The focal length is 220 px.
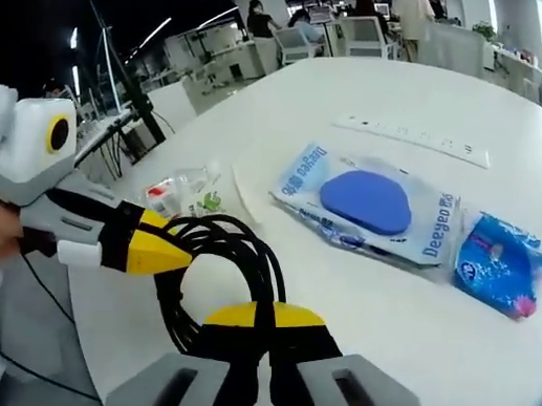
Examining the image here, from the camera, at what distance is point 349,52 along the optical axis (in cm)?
193.2

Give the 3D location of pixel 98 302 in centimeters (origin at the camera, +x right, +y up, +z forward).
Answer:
(-26.4, -15.5, 23.6)

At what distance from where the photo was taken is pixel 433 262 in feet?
0.497

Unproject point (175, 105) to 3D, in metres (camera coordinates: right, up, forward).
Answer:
(-0.870, 0.903, 1.761)

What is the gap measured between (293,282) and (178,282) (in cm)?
10.6

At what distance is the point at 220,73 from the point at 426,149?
4.846m

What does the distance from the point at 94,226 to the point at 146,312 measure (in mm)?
159

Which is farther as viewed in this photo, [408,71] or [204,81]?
[204,81]

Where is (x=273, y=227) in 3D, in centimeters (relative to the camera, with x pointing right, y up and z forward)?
(0.3, -2.8, 25.7)

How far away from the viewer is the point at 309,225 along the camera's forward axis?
9.59 inches

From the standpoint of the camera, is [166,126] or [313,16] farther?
[313,16]

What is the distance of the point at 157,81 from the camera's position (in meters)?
4.200

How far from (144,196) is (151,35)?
5890mm

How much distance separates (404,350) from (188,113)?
218.4 centimetres

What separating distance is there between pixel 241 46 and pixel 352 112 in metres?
4.044

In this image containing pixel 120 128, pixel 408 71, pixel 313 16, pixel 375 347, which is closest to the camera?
pixel 375 347

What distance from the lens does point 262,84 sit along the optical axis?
2.321 ft

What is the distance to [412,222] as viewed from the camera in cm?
19.2

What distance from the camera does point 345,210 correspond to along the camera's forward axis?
0.749 feet

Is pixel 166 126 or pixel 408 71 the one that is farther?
pixel 166 126

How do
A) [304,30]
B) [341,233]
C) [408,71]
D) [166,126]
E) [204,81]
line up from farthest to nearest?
[204,81], [304,30], [166,126], [408,71], [341,233]

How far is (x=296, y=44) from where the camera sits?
88.54 inches

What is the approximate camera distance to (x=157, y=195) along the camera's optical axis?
11.13 inches
